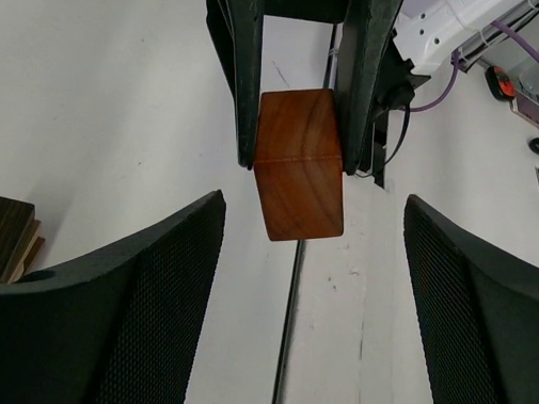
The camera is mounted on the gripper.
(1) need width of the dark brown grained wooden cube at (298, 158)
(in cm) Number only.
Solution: 2.9
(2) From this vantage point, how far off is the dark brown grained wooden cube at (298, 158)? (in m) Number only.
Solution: 0.138
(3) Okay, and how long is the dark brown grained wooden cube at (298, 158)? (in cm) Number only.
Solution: 5.7
